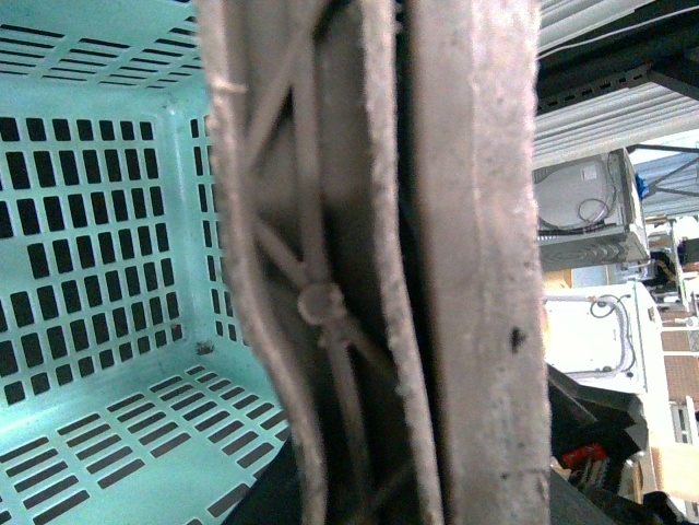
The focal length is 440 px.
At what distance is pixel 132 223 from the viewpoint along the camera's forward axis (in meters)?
0.313

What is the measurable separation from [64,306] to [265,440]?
0.159m

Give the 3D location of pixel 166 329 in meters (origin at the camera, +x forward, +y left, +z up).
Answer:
(0.343, 0.144, -0.049)

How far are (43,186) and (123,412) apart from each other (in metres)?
0.158

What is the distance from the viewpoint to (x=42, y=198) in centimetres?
26.5

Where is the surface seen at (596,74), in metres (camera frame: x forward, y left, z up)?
(0.655, -0.375, 0.292)

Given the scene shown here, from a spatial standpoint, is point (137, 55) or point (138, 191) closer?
point (137, 55)

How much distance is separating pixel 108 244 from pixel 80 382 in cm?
9.6

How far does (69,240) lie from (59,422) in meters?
0.121

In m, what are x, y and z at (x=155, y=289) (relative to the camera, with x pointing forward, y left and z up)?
(0.332, 0.148, -0.016)

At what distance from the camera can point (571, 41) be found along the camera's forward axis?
0.650 m

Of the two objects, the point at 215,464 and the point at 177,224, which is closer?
the point at 215,464

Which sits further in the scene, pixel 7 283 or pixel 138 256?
pixel 138 256

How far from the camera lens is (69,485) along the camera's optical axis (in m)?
0.242

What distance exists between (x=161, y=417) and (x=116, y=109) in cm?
20.9

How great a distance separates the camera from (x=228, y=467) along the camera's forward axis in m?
0.262

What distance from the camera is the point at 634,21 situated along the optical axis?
2.009ft

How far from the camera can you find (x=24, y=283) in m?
0.268

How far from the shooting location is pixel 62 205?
0.899 ft

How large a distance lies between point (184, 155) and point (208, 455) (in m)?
0.209

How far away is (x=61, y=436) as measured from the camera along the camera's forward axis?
0.279 m
